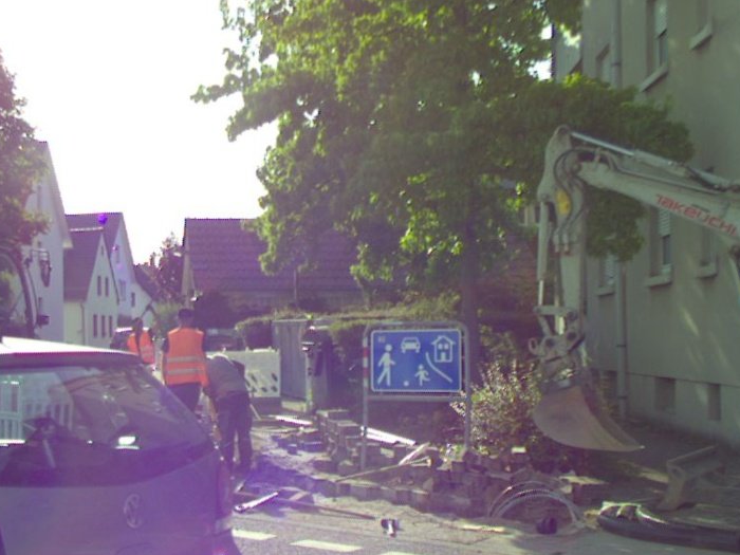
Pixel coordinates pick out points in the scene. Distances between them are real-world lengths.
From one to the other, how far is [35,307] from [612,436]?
27.7 feet

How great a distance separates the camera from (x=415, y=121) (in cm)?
1381

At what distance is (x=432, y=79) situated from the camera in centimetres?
1342

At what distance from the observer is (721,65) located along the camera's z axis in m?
13.4

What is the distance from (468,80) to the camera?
1347 cm

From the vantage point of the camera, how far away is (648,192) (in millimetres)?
8641

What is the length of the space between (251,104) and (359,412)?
501 cm

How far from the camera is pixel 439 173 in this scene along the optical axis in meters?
14.0

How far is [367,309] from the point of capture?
30216mm

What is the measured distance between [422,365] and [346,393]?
563cm

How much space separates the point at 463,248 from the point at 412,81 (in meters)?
2.73

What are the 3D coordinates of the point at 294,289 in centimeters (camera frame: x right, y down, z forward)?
(-213, 33, 2960)

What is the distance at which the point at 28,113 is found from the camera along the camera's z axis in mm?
26754

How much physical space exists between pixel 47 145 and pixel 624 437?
20751mm

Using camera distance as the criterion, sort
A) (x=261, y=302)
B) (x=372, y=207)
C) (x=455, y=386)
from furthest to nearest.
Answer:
1. (x=261, y=302)
2. (x=372, y=207)
3. (x=455, y=386)

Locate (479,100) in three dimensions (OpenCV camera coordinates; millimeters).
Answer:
(1344, -2226, 14525)

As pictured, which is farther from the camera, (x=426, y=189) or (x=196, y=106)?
(x=196, y=106)

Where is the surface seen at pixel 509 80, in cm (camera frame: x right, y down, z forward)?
(163, -235, 1382)

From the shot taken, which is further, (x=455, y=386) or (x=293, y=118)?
(x=293, y=118)

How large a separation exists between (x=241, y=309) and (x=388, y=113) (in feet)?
50.3

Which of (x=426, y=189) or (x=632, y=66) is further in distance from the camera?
(x=632, y=66)

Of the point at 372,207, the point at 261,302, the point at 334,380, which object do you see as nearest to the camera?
the point at 372,207

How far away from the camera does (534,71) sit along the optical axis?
527 inches
